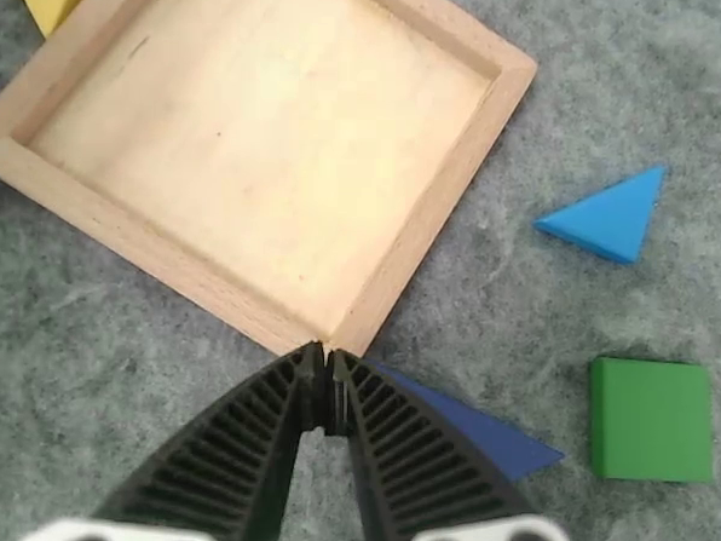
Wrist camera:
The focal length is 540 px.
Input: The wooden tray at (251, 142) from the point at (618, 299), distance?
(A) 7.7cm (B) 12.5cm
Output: B
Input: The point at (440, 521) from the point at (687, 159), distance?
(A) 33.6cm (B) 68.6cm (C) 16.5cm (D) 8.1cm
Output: C
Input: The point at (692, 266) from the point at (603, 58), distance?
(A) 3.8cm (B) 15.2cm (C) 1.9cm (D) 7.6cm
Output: D
